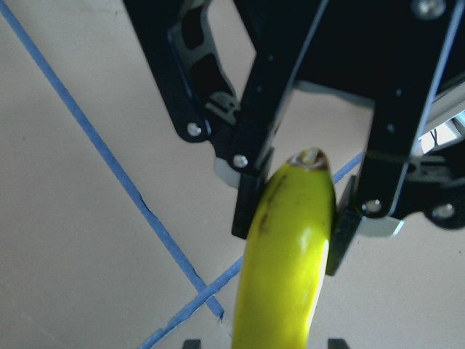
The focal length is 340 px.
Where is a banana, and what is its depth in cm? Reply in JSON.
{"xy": [288, 239], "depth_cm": 11.5}
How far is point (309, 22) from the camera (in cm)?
8.7
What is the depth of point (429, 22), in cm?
8.0
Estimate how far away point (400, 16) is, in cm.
8.2
